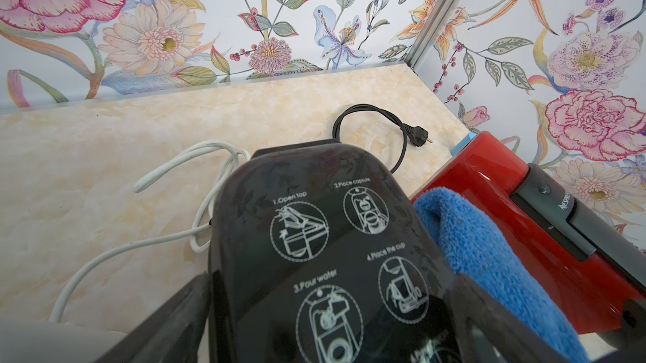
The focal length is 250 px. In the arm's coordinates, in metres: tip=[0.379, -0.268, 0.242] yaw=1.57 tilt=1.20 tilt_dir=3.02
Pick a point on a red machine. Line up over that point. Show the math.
Red machine: pixel (590, 268)
Going straight down, the gripper lands at: (332, 289)
Offset right in the image ≈ 0.239 m
Offset up in the image ≈ 0.040 m
Image right, in the arm's axes = (cos(yaw), sin(yaw)) = (cos(1.57), sin(1.57)) = (0.001, 1.000)
Image up, in the arm's axes = (-sin(yaw), cos(yaw)) = (-1.000, 0.001)
Move = offset right × image right + offset up × image up = 0.239 × (0.001, 1.000) + 0.040 × (-1.000, 0.001) = (-0.040, 0.239) m
Target = tip + move = (0.379, -0.268) + (-0.040, 0.239) = (0.339, -0.029) m
Length of the move = √((-0.040)² + 0.239²) = 0.242 m
Already lined up (within 0.02 m)? 0.242 ≥ 0.02, so no
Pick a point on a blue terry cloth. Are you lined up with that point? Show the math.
Blue terry cloth: pixel (485, 265)
Going straight down, the gripper lands at: (332, 289)
Offset right in the image ≈ 0.068 m
Offset up in the image ≈ 0.011 m
Image right, in the arm's axes = (cos(yaw), sin(yaw)) = (cos(1.57), sin(1.57)) = (0.001, 1.000)
Image up, in the arm's axes = (-sin(yaw), cos(yaw)) = (-1.000, 0.001)
Move = offset right × image right + offset up × image up = 0.068 × (0.001, 1.000) + 0.011 × (-1.000, 0.001) = (-0.011, 0.068) m
Target = tip + move = (0.379, -0.268) + (-0.011, 0.068) = (0.368, -0.200) m
Length of the move = √((-0.011)² + 0.068²) = 0.069 m
Lined up (within 0.02 m)? 0.069 ≥ 0.02, so no
